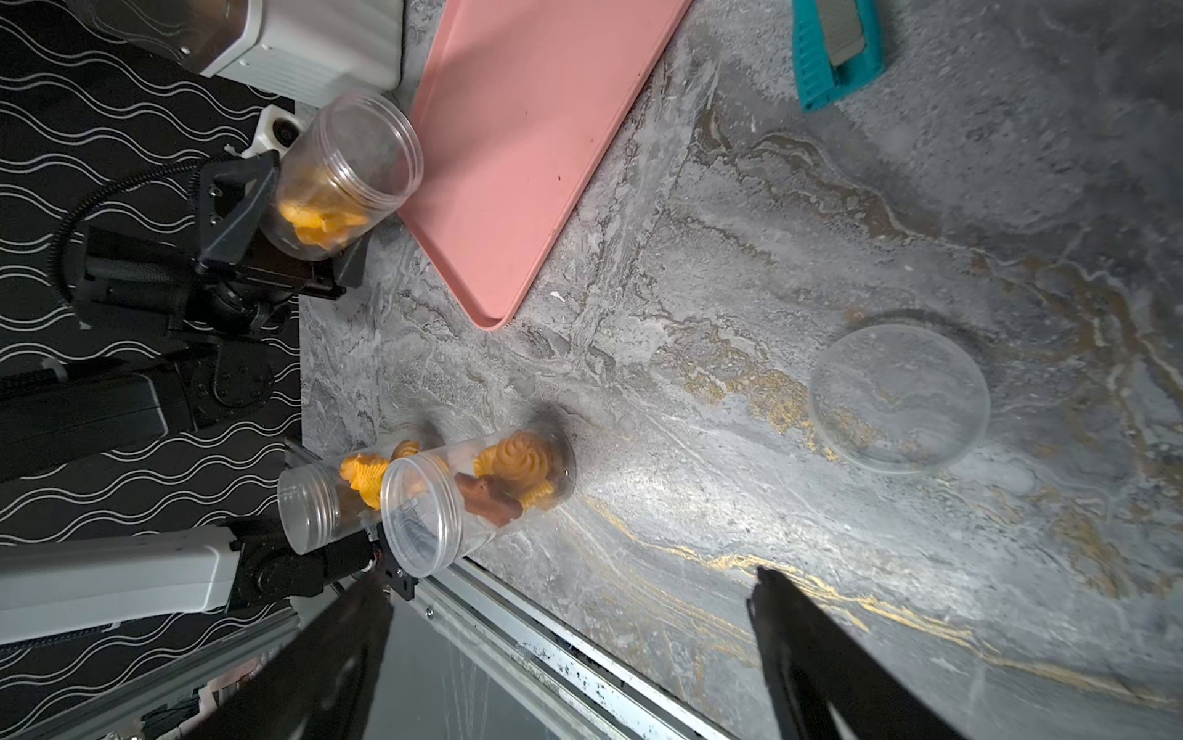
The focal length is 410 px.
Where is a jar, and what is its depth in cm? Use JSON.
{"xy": [351, 168], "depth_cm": 25.7}
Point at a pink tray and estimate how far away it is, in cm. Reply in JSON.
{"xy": [536, 73], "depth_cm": 31.0}
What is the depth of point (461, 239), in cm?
37.5
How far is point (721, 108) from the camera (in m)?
0.233
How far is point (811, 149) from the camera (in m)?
0.207
